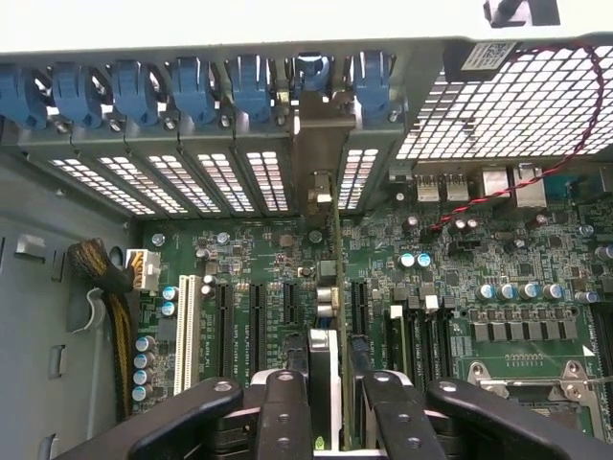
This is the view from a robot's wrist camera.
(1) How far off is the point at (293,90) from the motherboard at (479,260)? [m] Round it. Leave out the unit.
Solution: 0.16
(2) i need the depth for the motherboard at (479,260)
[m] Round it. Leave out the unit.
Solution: 0.23
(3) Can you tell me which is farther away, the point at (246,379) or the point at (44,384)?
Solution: point at (246,379)
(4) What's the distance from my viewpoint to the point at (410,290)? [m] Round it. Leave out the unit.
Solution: 0.23
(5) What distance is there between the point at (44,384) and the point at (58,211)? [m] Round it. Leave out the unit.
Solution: 0.08
